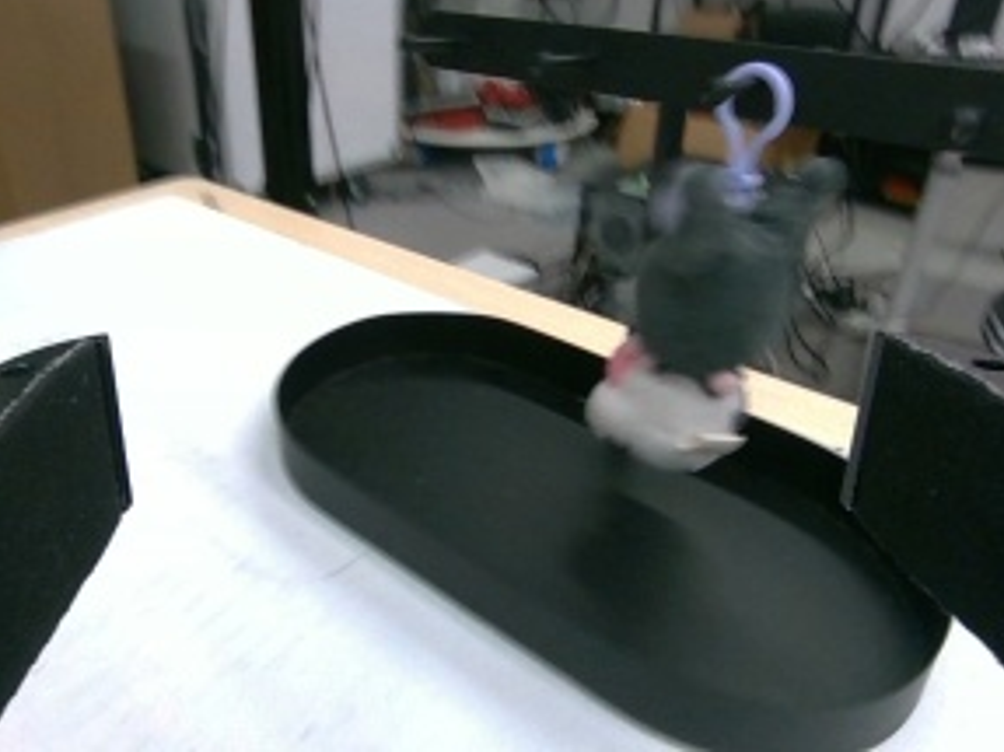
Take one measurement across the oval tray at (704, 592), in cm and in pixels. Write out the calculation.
Physical span: about 28.7 cm
Opposite edges: (276, 391), (929, 670)
Span in the image = sqrt((929 - 276)^2 + (670 - 391)^2) = 710 px
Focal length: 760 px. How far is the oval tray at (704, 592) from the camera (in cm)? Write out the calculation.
Depth = focal length * physical span / span in the image = 760 * 28.7 / 710 = 30.7 cm
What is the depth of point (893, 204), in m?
2.572
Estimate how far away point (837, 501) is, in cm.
32.7
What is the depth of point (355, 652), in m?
0.274
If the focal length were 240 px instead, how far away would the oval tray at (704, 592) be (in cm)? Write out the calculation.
Depth = focal length * physical span / span in the image = 240 * 28.7 / 710 = 9.7 cm
